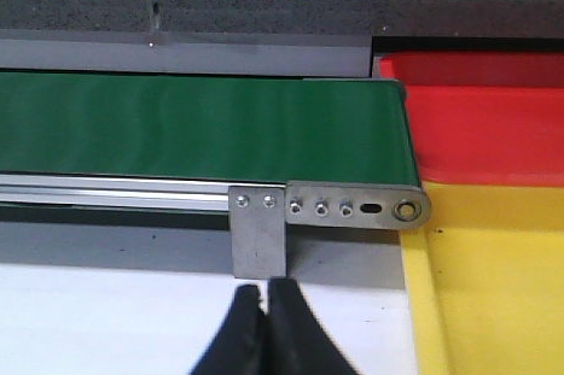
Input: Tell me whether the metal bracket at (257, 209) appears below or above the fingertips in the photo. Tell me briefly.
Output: The metal bracket at (257, 209) appears above the fingertips in the photo.
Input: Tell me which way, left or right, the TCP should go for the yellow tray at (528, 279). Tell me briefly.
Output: Hmm, right.
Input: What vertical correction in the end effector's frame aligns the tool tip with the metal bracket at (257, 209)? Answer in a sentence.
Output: You'd move 7.4 centimetres down.
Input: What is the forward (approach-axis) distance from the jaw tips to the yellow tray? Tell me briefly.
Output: Roughly 21.8 centimetres ahead of the tips.
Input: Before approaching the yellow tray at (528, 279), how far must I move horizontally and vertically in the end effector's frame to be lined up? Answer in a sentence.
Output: Go 15.7 centimetres right and 12.0 centimetres down.
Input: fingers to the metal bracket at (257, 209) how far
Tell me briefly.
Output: roughly 22.8 centimetres
